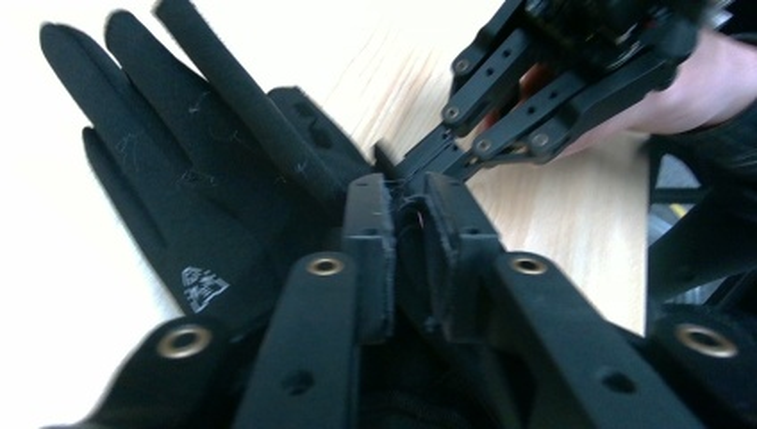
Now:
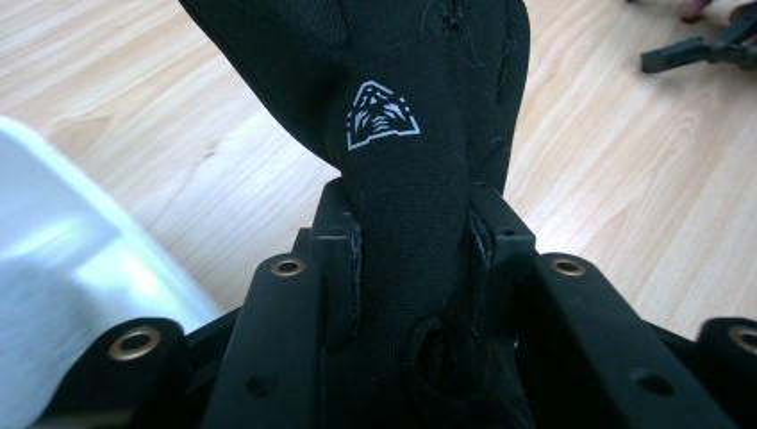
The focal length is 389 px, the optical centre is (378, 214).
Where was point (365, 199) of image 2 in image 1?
moved
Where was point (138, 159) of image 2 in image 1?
out of view
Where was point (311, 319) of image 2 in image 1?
on the gripper
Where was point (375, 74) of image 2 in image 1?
moved
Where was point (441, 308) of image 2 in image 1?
moved
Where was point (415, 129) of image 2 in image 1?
moved
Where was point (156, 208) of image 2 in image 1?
out of view
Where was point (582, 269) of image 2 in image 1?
on the gripper
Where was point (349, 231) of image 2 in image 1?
on the gripper
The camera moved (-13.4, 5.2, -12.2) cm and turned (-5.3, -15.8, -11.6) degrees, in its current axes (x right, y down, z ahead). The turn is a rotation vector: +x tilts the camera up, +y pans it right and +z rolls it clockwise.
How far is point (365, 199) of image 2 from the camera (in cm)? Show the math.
Match in image 1: it moved, so can't triangulate
Estimated depth ≈ 8.9 cm
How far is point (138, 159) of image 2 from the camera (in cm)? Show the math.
Match in image 1: out of view, so can't triangulate
Estimated depth ≈ 24.1 cm
